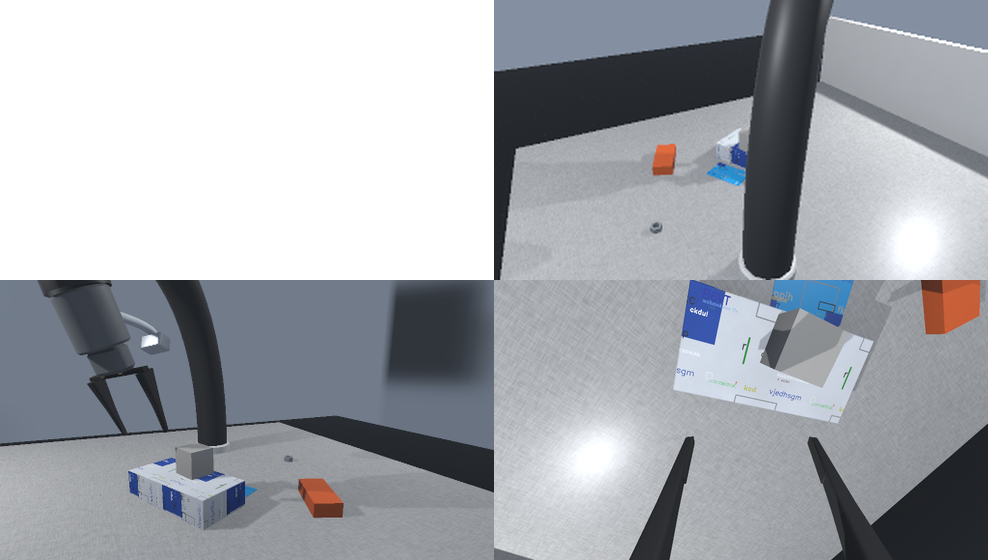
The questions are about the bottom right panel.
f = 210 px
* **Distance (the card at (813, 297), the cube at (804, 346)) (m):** 0.108
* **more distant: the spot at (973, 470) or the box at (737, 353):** spot at (973, 470)
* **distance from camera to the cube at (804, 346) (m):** 0.156
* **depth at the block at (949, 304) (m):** 0.232
